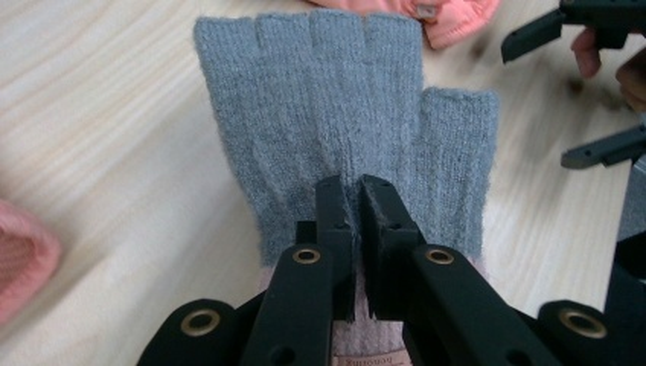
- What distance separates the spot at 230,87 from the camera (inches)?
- ~5 inches.
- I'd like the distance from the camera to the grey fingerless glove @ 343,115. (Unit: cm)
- ~12 centimetres.
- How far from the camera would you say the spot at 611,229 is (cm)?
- ~23 centimetres.
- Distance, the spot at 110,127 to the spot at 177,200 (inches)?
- ~2 inches.
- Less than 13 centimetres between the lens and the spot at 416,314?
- Yes.
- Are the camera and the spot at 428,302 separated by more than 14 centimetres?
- No.
